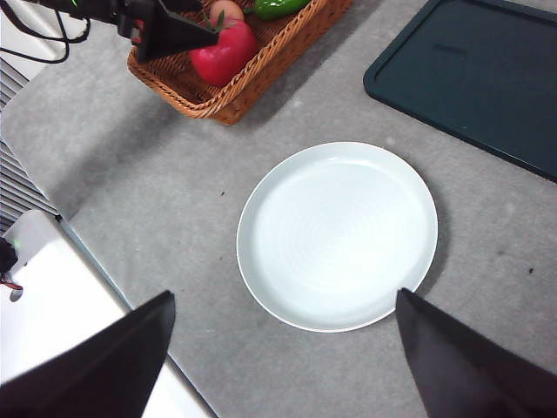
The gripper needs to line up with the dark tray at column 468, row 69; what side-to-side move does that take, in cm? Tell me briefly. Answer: 18.4 centimeters to the right, more or less.
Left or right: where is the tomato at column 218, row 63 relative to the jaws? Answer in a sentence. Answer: That's left.
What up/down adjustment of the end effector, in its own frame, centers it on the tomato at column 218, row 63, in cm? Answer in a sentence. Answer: For the arm to point straight at the tomato at column 218, row 63, its up/down shift in the gripper frame is 6.4 centimeters up.
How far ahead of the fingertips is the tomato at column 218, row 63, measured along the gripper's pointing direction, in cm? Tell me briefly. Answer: About 37.0 centimeters, forward only.
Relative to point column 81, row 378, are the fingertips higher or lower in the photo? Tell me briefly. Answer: In the photo, the fingertips appear higher than point column 81, row 378.
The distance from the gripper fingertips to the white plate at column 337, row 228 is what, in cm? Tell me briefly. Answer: 25.3 centimeters in a straight line.
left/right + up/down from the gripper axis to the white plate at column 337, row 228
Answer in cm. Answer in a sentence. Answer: Move 4.9 centimeters to the right and 8.1 centimeters down.
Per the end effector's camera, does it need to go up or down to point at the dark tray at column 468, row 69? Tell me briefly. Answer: Up in the wrist-cam view.
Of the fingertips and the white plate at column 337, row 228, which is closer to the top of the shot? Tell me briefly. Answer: The white plate at column 337, row 228 is closer to the top edge than the fingertips.
